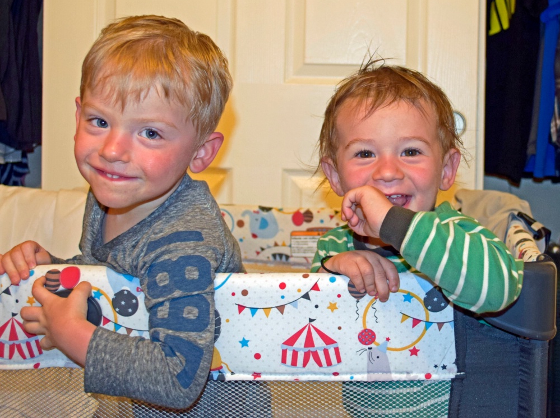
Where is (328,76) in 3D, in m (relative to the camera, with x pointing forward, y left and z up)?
(1.45, -0.13, 0.35)

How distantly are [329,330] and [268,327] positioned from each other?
61mm

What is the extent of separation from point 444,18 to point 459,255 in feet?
3.37

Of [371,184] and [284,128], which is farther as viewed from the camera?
[284,128]

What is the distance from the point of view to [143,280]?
1.80ft

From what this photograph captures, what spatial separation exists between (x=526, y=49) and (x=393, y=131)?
117cm

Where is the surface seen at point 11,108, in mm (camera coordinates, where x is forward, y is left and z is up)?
(1589, 777, 292)

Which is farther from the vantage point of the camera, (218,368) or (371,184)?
(371,184)

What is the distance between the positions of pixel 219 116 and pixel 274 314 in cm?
33

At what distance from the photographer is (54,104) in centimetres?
144

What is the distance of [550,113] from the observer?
1.64m

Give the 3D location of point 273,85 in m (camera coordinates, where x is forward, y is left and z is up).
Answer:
(1.44, 0.02, 0.32)

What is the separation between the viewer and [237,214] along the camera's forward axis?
125 cm

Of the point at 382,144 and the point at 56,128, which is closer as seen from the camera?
the point at 382,144

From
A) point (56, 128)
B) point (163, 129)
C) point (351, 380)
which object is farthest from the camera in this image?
point (56, 128)

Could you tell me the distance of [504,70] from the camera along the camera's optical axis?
5.61ft

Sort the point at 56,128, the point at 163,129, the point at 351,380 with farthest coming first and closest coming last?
the point at 56,128 → the point at 163,129 → the point at 351,380

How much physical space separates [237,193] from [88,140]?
0.82 m

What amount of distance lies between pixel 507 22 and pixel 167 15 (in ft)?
3.30

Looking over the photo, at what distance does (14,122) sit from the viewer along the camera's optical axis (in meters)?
1.59

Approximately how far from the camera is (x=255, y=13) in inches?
56.4

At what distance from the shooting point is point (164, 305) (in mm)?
533

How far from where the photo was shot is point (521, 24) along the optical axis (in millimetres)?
1651
